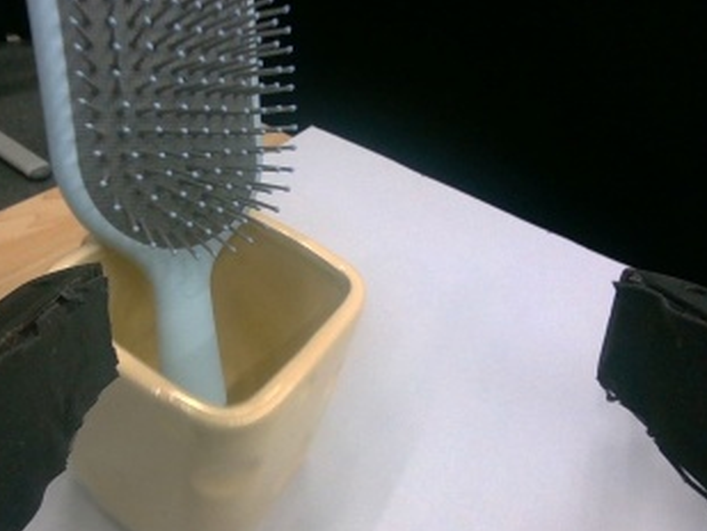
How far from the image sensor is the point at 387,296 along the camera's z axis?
0.343m

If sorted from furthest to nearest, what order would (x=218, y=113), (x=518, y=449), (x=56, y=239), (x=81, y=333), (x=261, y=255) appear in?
1. (x=56, y=239)
2. (x=518, y=449)
3. (x=261, y=255)
4. (x=218, y=113)
5. (x=81, y=333)

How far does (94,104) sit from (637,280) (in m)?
0.137

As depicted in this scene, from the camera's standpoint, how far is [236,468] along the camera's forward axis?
136 millimetres

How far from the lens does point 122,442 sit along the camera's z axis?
145mm

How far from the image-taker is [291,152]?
0.459 meters

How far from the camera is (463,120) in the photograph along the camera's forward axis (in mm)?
836

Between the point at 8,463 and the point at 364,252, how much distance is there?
32.1 cm

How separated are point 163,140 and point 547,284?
0.334m

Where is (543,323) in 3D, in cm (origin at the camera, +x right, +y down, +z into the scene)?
(13.3, 4.1, 36.4)

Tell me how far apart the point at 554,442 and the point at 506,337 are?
0.076m

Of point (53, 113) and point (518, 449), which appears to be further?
point (518, 449)

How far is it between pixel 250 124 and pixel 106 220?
58 millimetres

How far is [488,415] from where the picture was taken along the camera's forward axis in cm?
28.8

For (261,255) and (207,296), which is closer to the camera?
(207,296)

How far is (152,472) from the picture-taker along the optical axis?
147mm

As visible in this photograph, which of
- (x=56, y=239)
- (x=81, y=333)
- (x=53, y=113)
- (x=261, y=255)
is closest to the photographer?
(x=81, y=333)

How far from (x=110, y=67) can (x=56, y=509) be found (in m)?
0.174

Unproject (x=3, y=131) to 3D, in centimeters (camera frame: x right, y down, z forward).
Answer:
(-106.0, -40.7, 140.7)

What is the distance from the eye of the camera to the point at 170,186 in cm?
15.2

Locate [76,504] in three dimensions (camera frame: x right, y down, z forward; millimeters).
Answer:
(-114, 99, 194)

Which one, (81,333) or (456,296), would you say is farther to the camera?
(456,296)

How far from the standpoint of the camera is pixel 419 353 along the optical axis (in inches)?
12.23
